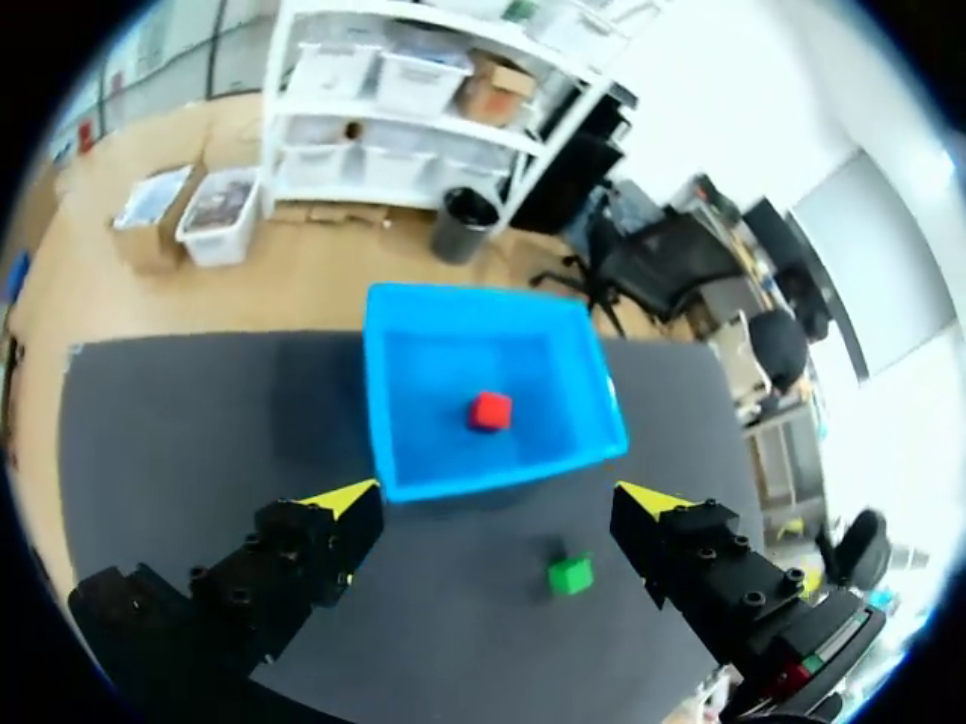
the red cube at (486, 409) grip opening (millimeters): 37
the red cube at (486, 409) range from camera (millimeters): 282
